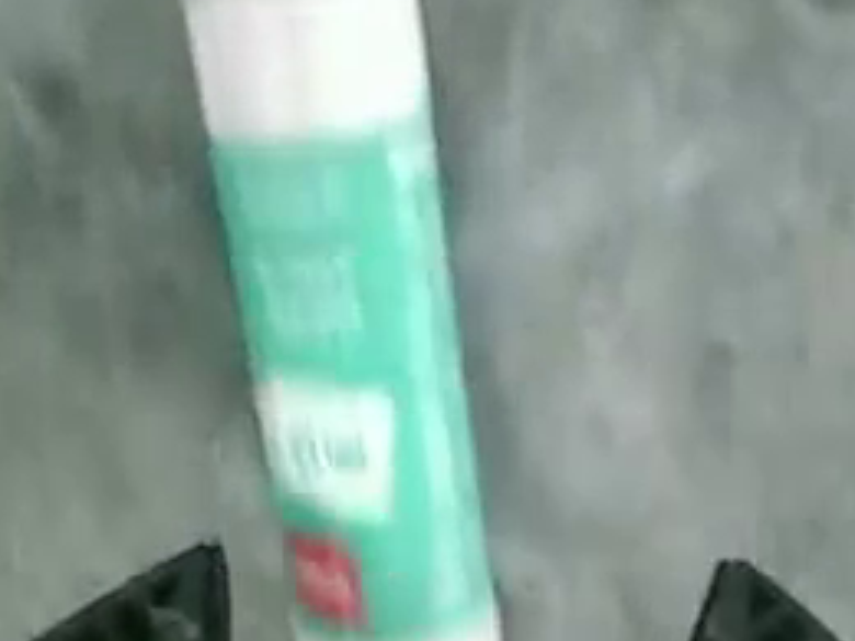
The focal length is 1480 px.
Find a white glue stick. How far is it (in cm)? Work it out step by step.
Pixel: (343, 379)
Edges: (258, 416), (462, 380)
Span in the image = √((462 - 258)² + (416 - 380)²) = 207 px
Real span ≈ 1.9 cm
Distance from the camera = focal length · real span / span in the image = 1480 · 1.9 / 207 = 13.6 cm
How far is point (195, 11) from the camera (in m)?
0.126
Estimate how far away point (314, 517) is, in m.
0.138
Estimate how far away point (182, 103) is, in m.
0.141
